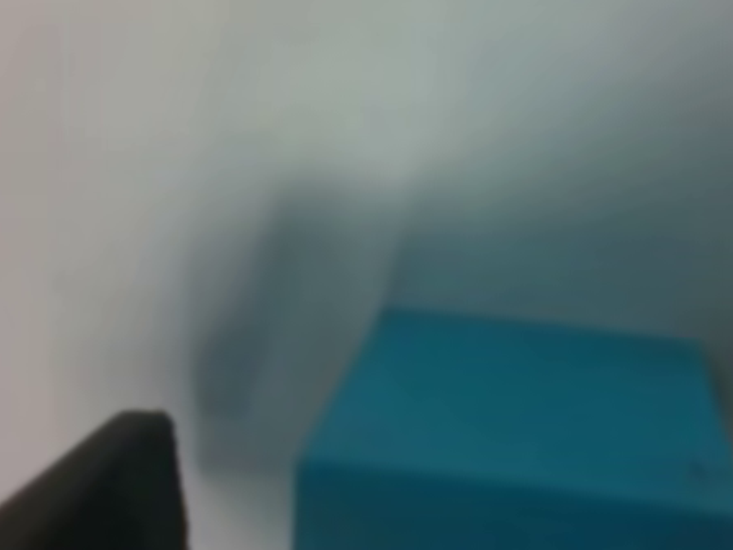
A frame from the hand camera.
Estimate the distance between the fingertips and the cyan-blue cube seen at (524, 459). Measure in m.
0.032
